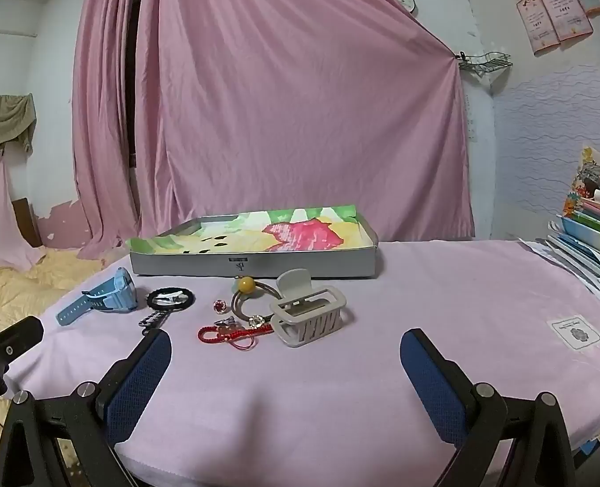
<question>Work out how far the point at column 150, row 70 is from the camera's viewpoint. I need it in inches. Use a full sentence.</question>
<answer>In this image, the depth of the point at column 150, row 70 is roughly 38.8 inches.</answer>
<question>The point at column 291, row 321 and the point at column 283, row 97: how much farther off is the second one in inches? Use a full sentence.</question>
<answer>Measured from the camera, the point at column 283, row 97 sits behind the point at column 291, row 321 by 34.0 inches.</answer>
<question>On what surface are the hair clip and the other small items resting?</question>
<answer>A table with a pale pink covering.</answer>
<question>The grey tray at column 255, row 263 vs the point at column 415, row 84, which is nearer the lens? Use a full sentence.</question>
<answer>Comparing the grey tray at column 255, row 263 with the point at column 415, row 84, the nearer to the camera is the grey tray at column 255, row 263.</answer>
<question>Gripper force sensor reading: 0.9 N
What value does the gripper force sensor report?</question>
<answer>It reports 0.9 N.</answer>
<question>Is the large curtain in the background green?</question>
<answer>No, the large curtain in the background is pink.</answer>
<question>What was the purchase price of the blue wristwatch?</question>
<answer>The purchase price of the wristwatch cannot be determined from the photo.</answer>
